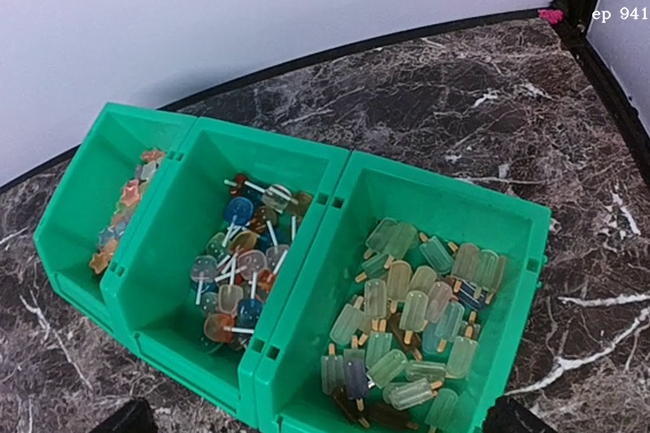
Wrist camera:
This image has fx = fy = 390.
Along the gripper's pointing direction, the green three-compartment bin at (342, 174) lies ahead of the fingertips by 15.4 cm.
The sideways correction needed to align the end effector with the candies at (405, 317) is 5.6 cm right.
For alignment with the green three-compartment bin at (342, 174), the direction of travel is right.
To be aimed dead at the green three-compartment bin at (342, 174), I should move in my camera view up.
